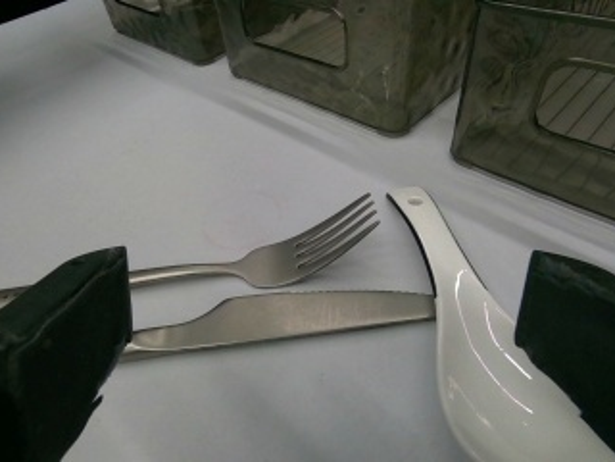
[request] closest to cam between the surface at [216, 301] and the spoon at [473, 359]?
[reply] The spoon at [473, 359].
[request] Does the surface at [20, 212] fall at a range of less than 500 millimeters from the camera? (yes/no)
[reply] Yes.
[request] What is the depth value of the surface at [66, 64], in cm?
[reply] 35.2 centimeters.
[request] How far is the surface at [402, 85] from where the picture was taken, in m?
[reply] 0.214 meters.
